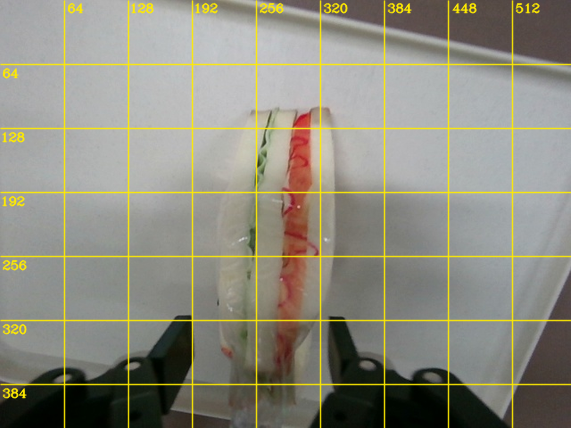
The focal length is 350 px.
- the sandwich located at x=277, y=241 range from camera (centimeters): 15.0
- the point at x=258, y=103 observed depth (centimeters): 20.0
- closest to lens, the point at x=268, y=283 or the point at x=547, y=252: point at x=268, y=283
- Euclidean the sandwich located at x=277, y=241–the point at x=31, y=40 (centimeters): 18.1
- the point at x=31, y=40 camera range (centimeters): 19.3
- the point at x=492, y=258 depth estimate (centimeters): 22.3
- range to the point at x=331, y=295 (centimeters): 23.2
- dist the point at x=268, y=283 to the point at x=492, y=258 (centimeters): 16.2
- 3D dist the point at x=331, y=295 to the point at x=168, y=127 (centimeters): 14.8
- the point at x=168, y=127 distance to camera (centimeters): 20.4
